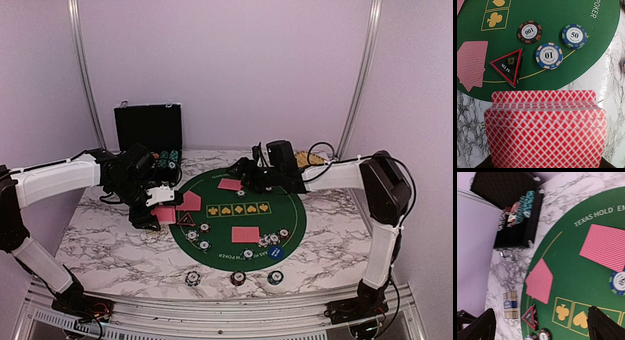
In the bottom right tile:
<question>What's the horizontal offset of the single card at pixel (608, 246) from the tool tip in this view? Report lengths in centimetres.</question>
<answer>Something like 10.8 cm to the right.</answer>
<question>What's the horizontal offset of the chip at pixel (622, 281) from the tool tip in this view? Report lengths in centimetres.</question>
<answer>Something like 11.5 cm to the right.</answer>
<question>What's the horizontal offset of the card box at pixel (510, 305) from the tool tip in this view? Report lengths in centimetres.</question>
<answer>Something like 9.0 cm to the left.</answer>
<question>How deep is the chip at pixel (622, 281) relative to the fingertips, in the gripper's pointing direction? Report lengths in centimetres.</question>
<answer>Something like 4.8 cm.</answer>
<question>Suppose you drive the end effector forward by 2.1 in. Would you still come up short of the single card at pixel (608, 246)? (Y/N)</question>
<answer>Y</answer>
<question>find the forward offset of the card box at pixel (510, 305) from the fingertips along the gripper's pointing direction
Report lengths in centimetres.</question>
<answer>17.3 cm.</answer>
